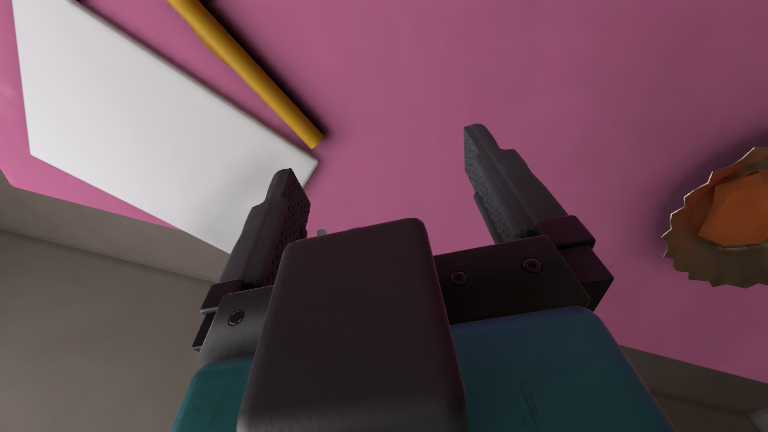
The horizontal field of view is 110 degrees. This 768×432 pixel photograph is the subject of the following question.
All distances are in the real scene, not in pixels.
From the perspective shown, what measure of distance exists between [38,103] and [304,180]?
297 mm

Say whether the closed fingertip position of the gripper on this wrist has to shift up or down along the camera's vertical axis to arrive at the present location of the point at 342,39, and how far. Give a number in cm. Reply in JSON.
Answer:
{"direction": "up", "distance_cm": 13.1}

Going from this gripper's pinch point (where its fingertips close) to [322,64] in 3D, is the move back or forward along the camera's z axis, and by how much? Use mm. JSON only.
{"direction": "forward", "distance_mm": 101}

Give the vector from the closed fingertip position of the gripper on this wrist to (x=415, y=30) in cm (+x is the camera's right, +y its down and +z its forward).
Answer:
(2.9, -13.3, 7.9)

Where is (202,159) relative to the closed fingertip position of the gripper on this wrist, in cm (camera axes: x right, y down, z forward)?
(-21.1, -3.9, 16.3)

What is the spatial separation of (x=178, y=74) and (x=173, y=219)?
204mm

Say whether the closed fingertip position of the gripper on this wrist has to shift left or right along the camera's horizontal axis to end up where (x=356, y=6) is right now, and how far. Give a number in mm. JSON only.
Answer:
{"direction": "left", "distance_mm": 21}

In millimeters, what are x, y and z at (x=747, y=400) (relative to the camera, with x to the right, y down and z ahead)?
(2487, 1263, 1863)

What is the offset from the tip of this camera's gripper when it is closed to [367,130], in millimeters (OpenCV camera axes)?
(-15, -64, 133)

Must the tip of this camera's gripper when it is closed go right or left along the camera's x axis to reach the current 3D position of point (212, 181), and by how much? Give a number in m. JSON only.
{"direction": "left", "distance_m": 0.209}

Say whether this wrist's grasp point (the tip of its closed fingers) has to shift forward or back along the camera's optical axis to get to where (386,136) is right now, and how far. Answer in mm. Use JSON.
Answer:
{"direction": "forward", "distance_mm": 135}

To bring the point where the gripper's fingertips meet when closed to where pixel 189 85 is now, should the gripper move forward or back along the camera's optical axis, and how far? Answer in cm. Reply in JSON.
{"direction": "forward", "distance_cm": 11.6}

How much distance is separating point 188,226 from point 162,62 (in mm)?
212

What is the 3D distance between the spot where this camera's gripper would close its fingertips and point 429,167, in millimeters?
163

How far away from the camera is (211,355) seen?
0.068 metres

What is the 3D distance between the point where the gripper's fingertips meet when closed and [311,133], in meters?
0.153

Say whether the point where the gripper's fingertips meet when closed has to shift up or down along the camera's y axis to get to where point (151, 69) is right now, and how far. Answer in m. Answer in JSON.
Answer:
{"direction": "up", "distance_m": 0.116}

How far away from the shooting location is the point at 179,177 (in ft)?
1.106

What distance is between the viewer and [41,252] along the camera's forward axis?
60.11 inches

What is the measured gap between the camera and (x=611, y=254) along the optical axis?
1.157 feet
